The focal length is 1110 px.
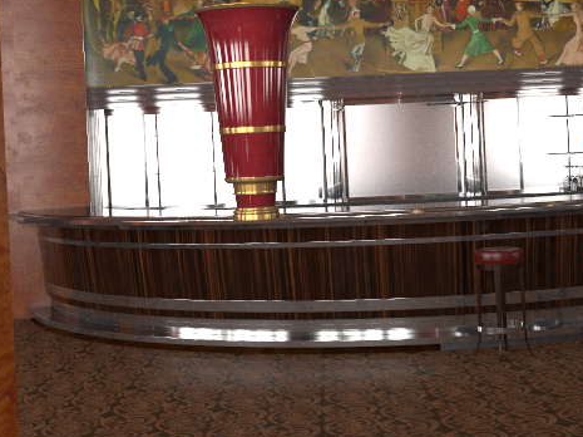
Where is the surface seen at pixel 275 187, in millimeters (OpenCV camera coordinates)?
(-57, -111, 3984)

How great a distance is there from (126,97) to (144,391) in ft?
14.7

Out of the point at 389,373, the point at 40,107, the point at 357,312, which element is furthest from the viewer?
the point at 40,107

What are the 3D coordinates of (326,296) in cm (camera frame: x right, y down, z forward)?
(27, 58, 839)

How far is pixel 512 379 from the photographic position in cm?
704

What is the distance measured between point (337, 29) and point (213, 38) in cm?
731

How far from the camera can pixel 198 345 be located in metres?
9.23

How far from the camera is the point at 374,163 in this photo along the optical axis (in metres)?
11.3

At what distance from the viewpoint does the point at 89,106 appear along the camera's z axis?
11149mm

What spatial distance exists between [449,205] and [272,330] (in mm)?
1663

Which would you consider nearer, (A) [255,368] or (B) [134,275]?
(A) [255,368]

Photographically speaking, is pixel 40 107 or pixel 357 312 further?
pixel 40 107

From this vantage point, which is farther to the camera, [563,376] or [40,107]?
[40,107]

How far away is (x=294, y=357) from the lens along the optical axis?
324 inches

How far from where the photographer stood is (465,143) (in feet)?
36.4

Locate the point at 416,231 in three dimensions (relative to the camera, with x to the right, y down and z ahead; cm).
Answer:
(93, 10, 821)

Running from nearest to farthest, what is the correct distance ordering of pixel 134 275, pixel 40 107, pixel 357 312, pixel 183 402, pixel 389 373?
pixel 183 402
pixel 389 373
pixel 357 312
pixel 134 275
pixel 40 107

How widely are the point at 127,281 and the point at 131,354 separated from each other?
2.49ft

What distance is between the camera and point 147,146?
37.3 feet

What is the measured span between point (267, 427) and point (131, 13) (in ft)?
19.8

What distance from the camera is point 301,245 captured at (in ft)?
27.4

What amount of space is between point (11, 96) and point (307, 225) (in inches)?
158

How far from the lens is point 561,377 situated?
23.1ft
